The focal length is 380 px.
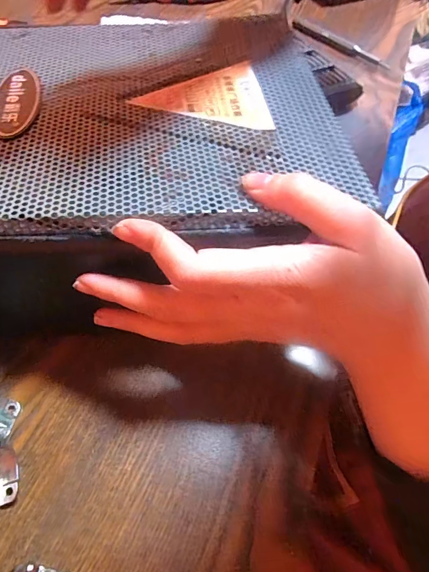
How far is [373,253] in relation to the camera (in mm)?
164

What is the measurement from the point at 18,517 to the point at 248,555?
0.117 metres

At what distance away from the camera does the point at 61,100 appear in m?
0.209

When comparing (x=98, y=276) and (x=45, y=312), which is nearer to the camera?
(x=98, y=276)

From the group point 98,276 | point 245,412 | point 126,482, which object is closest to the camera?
point 98,276

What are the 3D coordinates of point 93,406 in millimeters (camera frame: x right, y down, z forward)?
(-74, 72, 216)

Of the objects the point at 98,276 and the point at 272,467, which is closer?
the point at 98,276

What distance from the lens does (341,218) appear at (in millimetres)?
164

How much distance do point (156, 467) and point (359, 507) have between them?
22.3 centimetres

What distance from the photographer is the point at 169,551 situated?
0.184 m

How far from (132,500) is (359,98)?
0.426m

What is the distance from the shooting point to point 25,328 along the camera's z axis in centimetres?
22.7

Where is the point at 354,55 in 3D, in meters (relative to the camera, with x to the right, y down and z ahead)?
(0.152, -0.261, 0.467)

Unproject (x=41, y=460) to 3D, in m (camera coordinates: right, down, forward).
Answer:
(-0.096, 0.096, 0.194)

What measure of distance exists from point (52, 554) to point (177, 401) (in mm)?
99

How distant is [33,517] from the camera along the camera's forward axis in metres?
0.180

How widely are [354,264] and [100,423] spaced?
0.158 meters

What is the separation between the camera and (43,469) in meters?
0.192

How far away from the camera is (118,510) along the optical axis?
0.189 metres

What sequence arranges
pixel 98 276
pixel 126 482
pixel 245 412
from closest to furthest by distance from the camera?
1. pixel 98 276
2. pixel 126 482
3. pixel 245 412

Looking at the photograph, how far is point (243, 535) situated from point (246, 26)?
0.306 metres

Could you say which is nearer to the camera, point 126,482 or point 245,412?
point 126,482

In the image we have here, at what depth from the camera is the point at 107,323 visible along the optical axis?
0.596 feet
